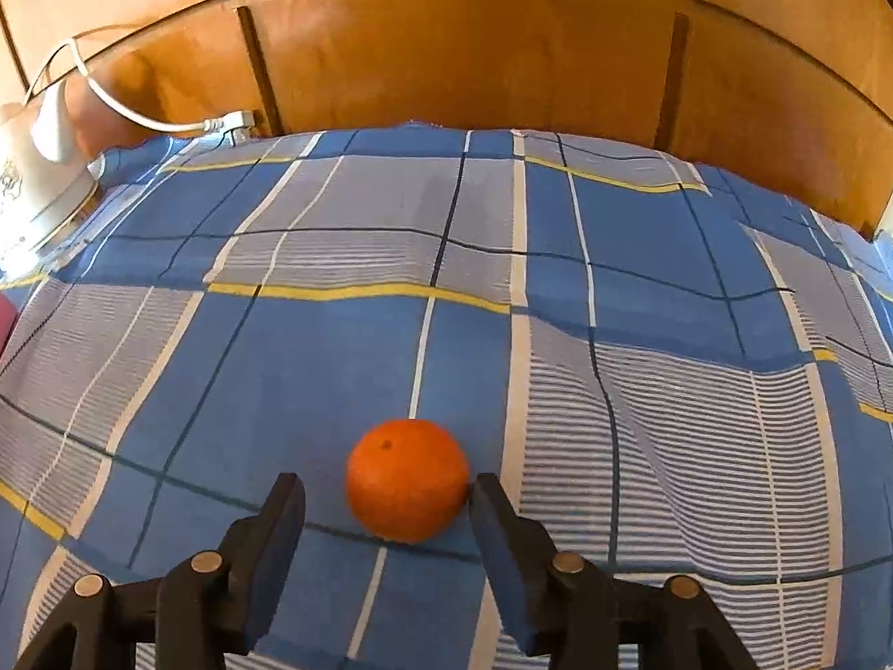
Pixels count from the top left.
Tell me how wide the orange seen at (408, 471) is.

3 cm

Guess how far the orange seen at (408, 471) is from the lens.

10 cm

